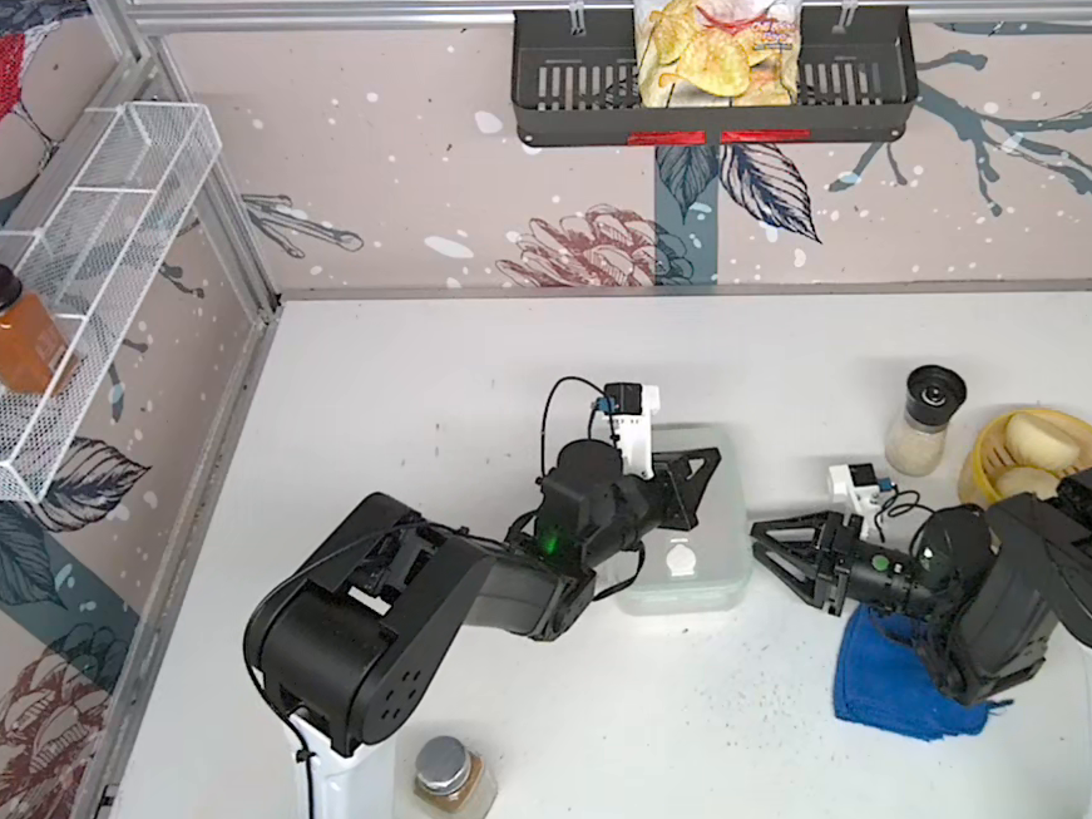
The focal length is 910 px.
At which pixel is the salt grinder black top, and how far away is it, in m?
(935, 394), 0.977 m
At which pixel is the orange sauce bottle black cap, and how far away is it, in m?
(9, 331), 0.673 m
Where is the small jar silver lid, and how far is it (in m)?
(444, 765), 0.740 m
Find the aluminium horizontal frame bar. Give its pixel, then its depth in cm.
(148, 5), 94.2 cm
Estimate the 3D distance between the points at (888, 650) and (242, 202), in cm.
94.1
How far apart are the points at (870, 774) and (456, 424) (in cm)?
59.2
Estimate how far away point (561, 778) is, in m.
0.836
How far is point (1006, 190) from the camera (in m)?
1.195
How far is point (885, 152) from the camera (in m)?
1.150
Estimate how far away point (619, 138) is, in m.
0.925
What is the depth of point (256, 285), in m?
1.231
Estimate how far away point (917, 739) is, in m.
0.851
